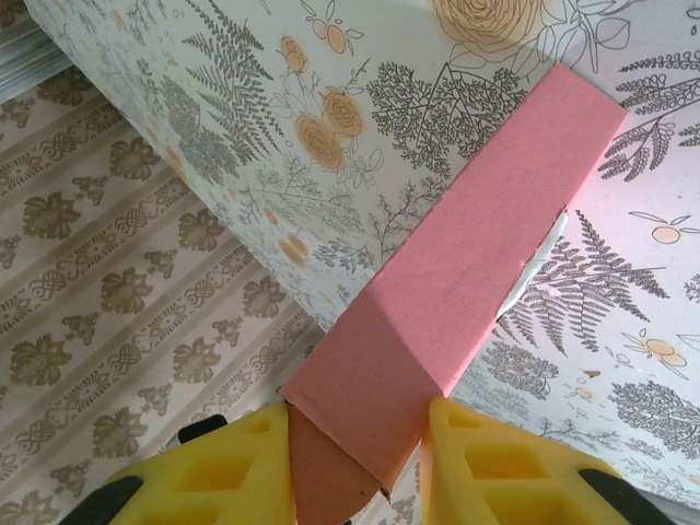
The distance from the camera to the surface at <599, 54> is 12.4 centimetres.
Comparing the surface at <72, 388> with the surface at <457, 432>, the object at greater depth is the surface at <72, 388>.
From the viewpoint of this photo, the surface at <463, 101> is 17.0 centimetres away.
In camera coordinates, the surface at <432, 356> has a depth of 9.5 centimetres.
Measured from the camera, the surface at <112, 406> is 58.1 centimetres away.
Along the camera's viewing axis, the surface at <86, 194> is 60.4 centimetres out.
